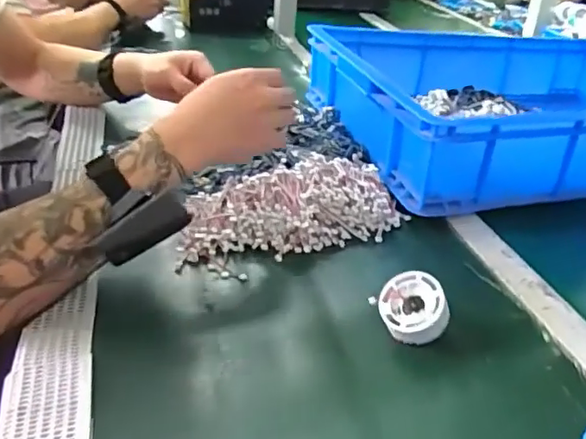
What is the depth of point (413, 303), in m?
0.458
